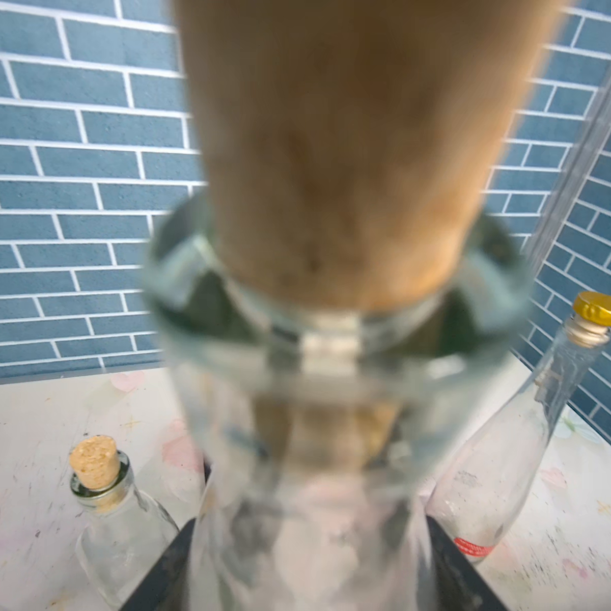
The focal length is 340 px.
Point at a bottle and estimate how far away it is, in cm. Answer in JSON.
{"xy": [129, 533], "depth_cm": 21.2}
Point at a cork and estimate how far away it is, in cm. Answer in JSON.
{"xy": [95, 463], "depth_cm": 18.2}
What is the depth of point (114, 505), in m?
0.196
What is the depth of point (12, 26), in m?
0.368
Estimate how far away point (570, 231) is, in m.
0.658
